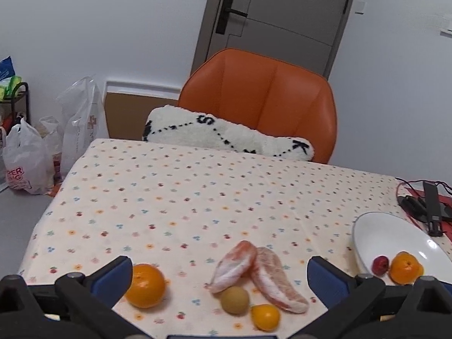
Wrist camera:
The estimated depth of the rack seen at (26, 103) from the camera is 1409 mm.
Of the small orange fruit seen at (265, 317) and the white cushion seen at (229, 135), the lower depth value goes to the small orange fruit.
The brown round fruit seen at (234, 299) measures 27 mm across.
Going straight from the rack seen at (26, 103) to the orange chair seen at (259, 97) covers 1468 mm.
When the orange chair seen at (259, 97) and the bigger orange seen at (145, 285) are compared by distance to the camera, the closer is the bigger orange.
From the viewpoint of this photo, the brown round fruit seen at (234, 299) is 243 mm away.
